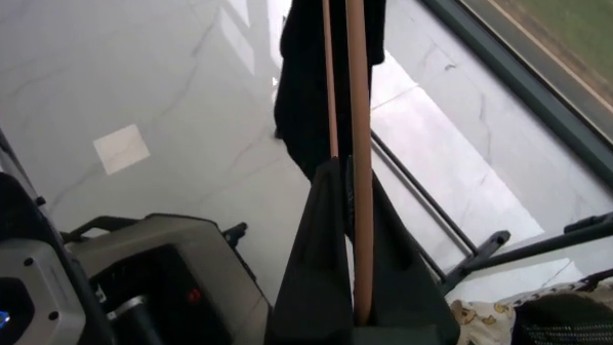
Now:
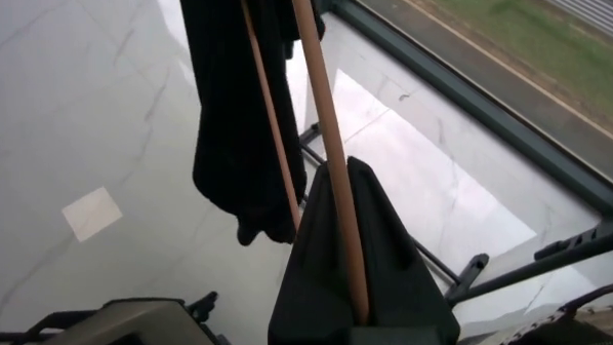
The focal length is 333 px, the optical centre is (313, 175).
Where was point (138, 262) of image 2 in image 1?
[174, 188]
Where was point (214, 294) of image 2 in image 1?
[244, 224]
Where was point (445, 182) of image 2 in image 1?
[478, 157]
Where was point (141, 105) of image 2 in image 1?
[189, 40]
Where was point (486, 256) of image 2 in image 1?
[508, 233]
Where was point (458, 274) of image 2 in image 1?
[477, 246]
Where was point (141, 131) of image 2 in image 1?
[187, 66]
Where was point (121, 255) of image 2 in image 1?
[159, 179]
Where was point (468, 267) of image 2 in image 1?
[488, 241]
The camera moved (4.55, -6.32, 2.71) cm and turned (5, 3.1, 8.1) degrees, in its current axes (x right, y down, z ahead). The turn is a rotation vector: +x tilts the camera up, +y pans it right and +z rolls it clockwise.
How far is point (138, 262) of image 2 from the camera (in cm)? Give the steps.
Same point in image 1: (174, 188)
Lens distortion: small
With the camera's turn undone = (174, 188) rotated by (-5, -3.1, -8.1) degrees = (156, 239)
Parallax in y = 239 - 262 = -23 px
Pixels from centre = 239 - 175 = 64 px
Depth = (focal length * move down - pixels from centre * move ahead) / parallax = (333 * (-6.32) - 64 * 2.71) / (-23) = (-2104.56 - 173.44) / (-23) = -2278 / (-23) = 99.0 cm
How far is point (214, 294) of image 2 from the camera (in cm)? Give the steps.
Same point in image 1: (244, 224)
Lens distortion: small
With the camera's turn undone = (244, 224) rotated by (-5, -3.1, -8.1) degrees = (234, 266)
Parallax in y = 266 - 294 = -28 px
Pixels from centre = 266 - 175 = 91 px
Depth = (focal length * move down - pixels from centre * move ahead) / parallax = (333 * (-6.32) - 91 * 2.71) / (-28) = (-2104.56 - 246.61) / (-28) = -2351.17 / (-28) = 84.0 cm
